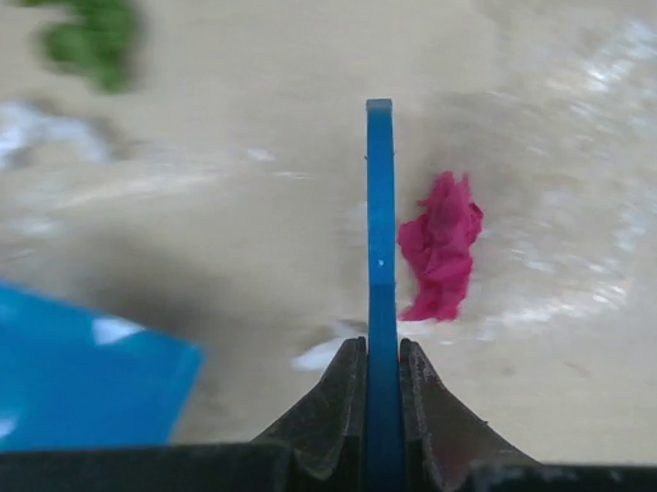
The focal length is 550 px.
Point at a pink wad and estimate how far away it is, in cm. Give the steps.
Location: (437, 238)
Opposite edges: (420, 319), (452, 172)
Apparent span = sqrt((452 - 420)^2 + (319 - 172)^2) = 150 px
Actual span: about 7.3 cm
Distance from the camera = focal length * actual span / apparent span = 550 * 7.3 / 150 = 26.8 cm
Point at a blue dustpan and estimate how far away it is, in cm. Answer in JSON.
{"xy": [5, 371], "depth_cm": 23.4}
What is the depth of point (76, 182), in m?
0.277
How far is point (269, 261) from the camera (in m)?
0.281
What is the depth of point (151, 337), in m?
0.238
